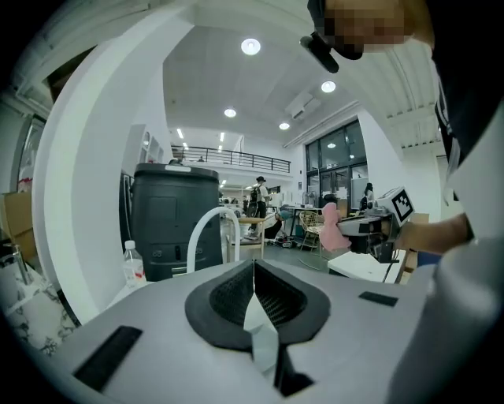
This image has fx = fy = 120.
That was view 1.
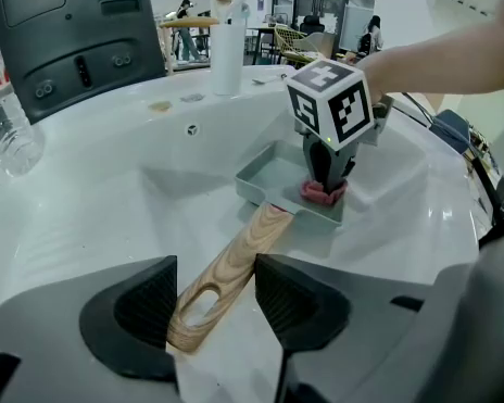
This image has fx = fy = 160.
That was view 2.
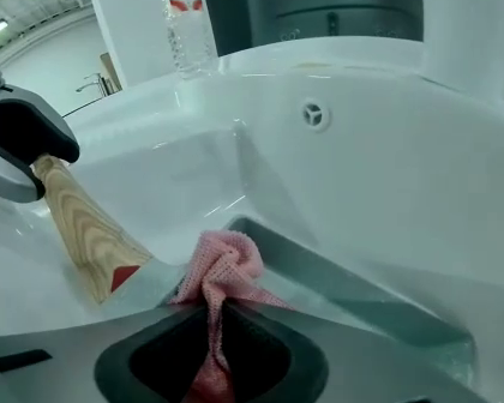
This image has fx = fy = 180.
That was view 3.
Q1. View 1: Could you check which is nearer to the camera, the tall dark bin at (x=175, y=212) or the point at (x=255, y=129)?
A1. the tall dark bin at (x=175, y=212)

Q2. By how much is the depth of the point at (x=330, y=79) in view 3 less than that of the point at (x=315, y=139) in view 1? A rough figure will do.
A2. 5.6 m

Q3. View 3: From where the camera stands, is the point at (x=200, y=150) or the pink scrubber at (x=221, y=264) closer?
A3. the pink scrubber at (x=221, y=264)

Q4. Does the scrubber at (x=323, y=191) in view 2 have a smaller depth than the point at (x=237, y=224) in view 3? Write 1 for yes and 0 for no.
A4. 0

